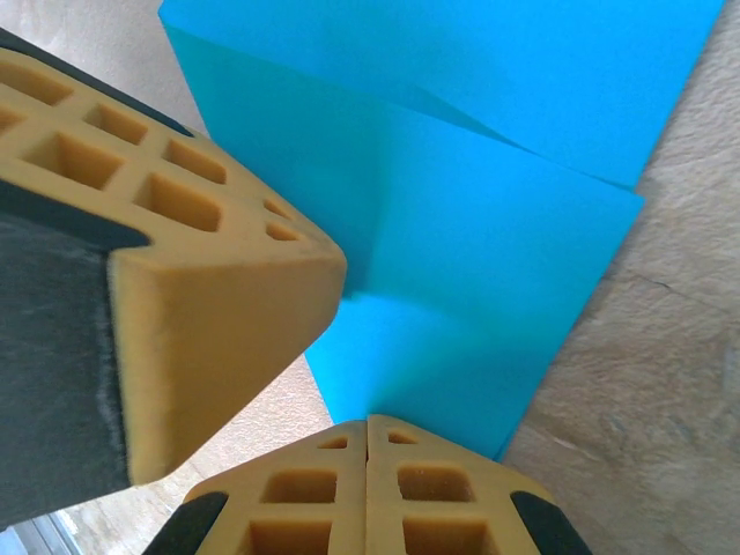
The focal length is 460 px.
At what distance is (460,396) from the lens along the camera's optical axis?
0.262ft

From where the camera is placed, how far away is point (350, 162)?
0.083 m

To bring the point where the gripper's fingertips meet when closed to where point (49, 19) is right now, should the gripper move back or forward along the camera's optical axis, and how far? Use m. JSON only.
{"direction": "forward", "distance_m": 0.052}

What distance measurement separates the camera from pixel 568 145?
63 millimetres

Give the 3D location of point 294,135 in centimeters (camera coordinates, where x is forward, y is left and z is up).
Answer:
(8.8, 1.4, 2.7)

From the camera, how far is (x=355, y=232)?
0.279 ft

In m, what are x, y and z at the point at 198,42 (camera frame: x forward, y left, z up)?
(0.098, 0.037, 0.050)

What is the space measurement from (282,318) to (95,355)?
2.4cm

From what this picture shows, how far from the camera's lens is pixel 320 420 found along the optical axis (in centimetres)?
10.4

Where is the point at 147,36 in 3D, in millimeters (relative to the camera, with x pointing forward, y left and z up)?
(116, 57, 61)

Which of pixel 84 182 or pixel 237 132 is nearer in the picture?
pixel 84 182

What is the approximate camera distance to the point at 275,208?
76mm

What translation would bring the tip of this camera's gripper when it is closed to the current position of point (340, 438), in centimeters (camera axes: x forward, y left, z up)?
(-1.2, 0.6, 0.4)

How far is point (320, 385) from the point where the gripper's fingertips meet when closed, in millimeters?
15

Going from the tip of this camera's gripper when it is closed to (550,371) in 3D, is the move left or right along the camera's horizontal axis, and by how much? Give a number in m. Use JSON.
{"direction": "right", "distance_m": 0.028}

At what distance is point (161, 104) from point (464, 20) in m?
0.085

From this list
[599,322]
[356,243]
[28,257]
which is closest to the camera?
[28,257]

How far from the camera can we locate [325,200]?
87 millimetres

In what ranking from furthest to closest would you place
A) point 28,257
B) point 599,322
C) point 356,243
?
point 356,243
point 599,322
point 28,257

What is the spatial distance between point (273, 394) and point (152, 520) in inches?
4.03

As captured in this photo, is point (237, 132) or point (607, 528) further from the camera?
point (237, 132)

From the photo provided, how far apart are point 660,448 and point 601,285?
24 millimetres

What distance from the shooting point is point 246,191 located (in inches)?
2.92

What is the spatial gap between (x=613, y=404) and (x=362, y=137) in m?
0.059

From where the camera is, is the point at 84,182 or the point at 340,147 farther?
the point at 340,147

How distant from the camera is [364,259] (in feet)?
0.279

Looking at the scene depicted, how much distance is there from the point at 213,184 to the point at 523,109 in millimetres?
47
